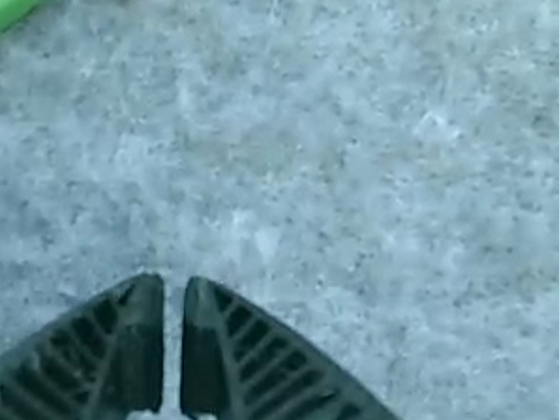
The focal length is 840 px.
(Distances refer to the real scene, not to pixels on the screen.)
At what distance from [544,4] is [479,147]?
35 mm

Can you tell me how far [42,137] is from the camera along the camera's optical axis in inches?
6.04

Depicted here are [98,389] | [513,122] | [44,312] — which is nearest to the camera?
[98,389]

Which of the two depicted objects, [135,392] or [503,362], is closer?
[135,392]

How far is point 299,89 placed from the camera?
0.534 feet

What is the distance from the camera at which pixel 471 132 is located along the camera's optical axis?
0.17 metres

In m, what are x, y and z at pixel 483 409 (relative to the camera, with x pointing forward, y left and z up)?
(0.157, -0.036, -0.035)

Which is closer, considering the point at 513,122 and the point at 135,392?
the point at 135,392

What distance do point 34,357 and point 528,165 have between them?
10.3 cm

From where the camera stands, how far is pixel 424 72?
0.17 metres

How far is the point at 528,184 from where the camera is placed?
16.6cm

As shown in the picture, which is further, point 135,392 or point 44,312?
point 44,312

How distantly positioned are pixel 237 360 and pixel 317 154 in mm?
61

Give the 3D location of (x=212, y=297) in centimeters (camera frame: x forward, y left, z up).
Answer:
(12.2, 1.0, -1.2)

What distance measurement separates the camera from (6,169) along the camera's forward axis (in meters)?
0.15

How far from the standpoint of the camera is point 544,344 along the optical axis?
16.0 cm

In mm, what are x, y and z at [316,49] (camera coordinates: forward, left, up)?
(165, -7, 31)

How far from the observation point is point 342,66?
16.5 centimetres

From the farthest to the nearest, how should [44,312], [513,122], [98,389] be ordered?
1. [513,122]
2. [44,312]
3. [98,389]

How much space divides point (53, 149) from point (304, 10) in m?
0.06

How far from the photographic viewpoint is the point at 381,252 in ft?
0.52

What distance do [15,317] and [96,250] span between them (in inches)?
0.71

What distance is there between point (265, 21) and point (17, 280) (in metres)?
0.07
